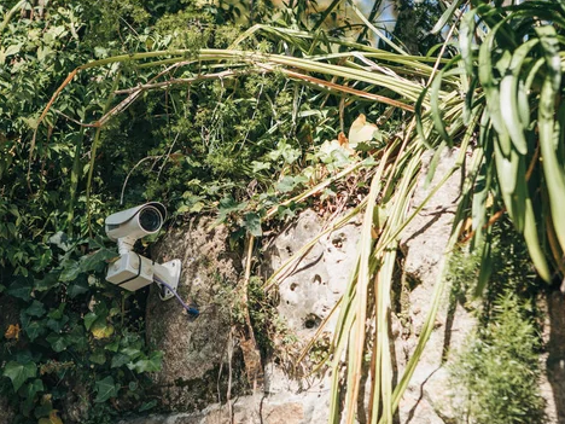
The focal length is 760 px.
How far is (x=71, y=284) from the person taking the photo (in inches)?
117

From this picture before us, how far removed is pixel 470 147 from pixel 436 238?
0.33 m

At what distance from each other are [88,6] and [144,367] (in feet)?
4.99

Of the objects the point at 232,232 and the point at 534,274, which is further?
the point at 232,232

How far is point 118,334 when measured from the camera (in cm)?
297

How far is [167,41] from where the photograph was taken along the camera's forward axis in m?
3.19

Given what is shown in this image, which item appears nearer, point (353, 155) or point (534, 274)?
point (534, 274)

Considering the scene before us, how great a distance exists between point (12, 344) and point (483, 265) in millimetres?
1969

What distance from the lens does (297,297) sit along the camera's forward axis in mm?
2734

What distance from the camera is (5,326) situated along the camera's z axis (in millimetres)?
3129

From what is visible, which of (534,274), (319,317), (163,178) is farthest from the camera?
(163,178)

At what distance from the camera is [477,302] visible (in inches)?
88.8

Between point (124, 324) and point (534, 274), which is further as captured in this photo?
point (124, 324)

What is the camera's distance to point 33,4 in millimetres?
3713

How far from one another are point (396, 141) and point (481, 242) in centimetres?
71

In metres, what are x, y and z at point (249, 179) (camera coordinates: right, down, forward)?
(-0.13, -0.13, 3.06)

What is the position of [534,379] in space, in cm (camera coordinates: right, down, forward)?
(70, 47, 210)

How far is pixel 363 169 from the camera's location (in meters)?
2.87

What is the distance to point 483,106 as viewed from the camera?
89.3 inches

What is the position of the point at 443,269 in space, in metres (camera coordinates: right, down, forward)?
(0.49, 0.18, 2.28)

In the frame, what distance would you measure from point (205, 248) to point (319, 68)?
0.82 metres

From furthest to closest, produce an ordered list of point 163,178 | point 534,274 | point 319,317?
1. point 163,178
2. point 319,317
3. point 534,274

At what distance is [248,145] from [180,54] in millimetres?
445
